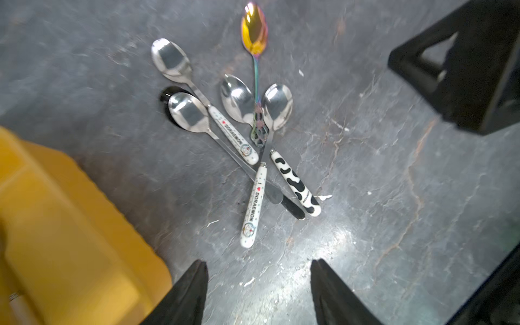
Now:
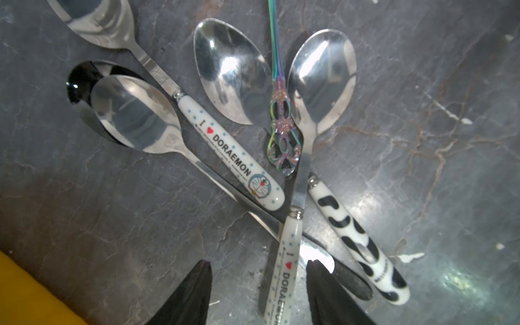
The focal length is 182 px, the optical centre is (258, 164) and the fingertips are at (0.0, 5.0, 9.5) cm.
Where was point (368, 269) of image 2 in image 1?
[299, 195]
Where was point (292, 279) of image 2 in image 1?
[260, 196]
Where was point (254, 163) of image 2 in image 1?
[244, 139]
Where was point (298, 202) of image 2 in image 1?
[264, 160]
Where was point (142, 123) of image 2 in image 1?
[191, 115]
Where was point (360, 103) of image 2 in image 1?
[297, 117]
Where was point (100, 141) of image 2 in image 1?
[162, 125]
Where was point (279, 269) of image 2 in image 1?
[253, 191]
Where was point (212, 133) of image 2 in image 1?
[224, 123]
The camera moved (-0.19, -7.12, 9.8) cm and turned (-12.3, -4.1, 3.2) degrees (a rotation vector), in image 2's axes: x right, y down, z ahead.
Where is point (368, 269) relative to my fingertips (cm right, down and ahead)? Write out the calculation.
Match in image 1: (299, 195)
Lens distortion: small
With the camera's turn undone = (299, 195) rotated by (12.3, 4.1, -3.2) degrees = (313, 153)
Shift in y = 153 - 269 = -116 px
Pixels from centre = 153 - 164 = -11 px
Depth = (focal length * move down - pixels from centre * move ahead) / shift = (182 * (-7.12) - (-11) * 9.8) / (-116) = (-1295.84 - (-107.8)) / (-116) = -1188.04 / (-116) = 10.2 cm
Right of the camera ~ 6.1 cm
Down from the camera ~ 5.5 cm
From the fingertips = (right, down, depth) - fingertips = (6.1, 5.5, 10.2) - (0.0, 5.0, 9.5) = (6.1, 0.5, 0.7) cm
Between the fingers? no
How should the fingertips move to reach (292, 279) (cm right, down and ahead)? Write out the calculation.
Match in image 1: (260, 196)
Lens distortion: small
With the camera's turn undone = (260, 196) rotated by (12.3, 4.1, -3.2) degrees = (274, 156)
Shift in y = 156 - 279 = -123 px
Pixels from centre = 156 - 164 = -8 px
Depth = (focal length * move down - pixels from centre * move ahead) / shift = (182 * (-7.12) - (-8) * 9.8) / (-123) = (-1295.84 - (-78.4)) / (-123) = -1217.44 / (-123) = 9.9 cm
Right of the camera ~ 1.9 cm
Down from the camera ~ 5.9 cm
From the fingertips = (right, down, depth) - fingertips = (1.9, 5.9, 9.9) - (0.0, 5.0, 9.5) = (1.9, 0.9, 0.4) cm
Between the fingers? yes
